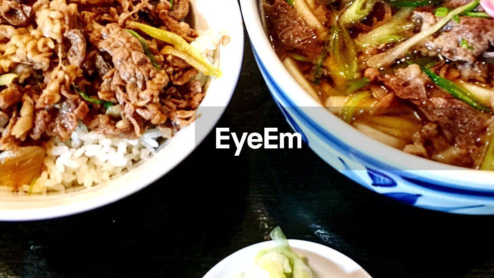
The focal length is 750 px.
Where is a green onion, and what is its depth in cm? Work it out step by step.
Position in the image: (179, 45)
Edges: (128, 21), (221, 74)
Apparent span = sqrt((221 - 128)^2 + (74 - 21)^2) = 107 px
Physical span ≈ 5.0 cm
Distance from the camera = focal length * physical span / apparent span = 750 * 5.0 / 107 = 35.0 cm
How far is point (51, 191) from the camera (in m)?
0.331
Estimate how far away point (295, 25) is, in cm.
30.4
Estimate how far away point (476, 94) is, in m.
0.293
